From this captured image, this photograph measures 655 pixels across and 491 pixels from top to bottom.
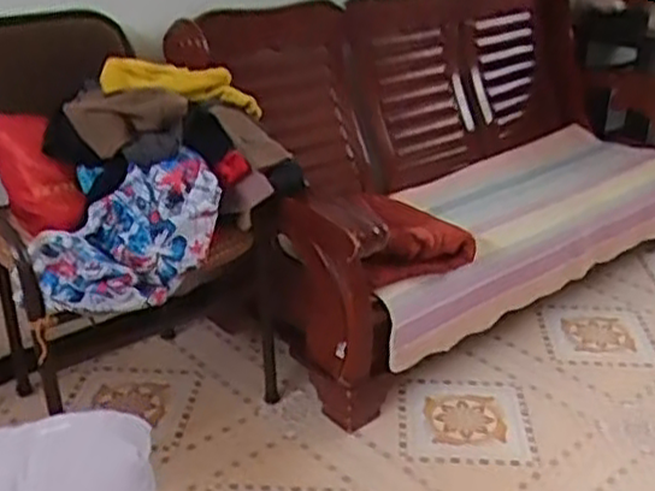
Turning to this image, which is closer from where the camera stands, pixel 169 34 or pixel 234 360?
pixel 169 34

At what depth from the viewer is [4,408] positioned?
74.80 inches

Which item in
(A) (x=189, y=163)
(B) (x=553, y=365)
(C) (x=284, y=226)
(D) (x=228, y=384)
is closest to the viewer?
(A) (x=189, y=163)

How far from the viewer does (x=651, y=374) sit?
2.22 meters

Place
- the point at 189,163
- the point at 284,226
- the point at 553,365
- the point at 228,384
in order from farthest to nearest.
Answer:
1. the point at 553,365
2. the point at 228,384
3. the point at 284,226
4. the point at 189,163

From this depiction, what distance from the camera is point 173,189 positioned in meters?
1.52

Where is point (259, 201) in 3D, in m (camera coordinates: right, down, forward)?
(-0.142, -0.092, 1.659)

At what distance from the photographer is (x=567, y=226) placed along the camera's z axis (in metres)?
2.59

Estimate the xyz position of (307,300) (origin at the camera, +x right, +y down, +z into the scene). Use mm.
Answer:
(-46, 127, 1839)

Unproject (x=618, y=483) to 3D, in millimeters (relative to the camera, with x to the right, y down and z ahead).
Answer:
(649, 531, 1750)

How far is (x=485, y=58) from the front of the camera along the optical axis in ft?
8.82

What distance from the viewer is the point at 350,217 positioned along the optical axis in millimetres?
1542

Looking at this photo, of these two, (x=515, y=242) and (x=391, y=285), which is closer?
(x=391, y=285)

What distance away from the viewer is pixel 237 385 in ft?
6.45

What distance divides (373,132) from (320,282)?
651mm

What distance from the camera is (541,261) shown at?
2408 mm

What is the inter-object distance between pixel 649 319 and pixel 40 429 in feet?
7.30

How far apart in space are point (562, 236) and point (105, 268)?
5.235ft

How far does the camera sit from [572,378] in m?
2.16

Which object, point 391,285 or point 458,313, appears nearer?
point 391,285

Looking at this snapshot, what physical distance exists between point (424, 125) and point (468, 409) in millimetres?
822

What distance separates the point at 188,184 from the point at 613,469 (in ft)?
3.79

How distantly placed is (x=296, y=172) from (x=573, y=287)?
138.3 centimetres
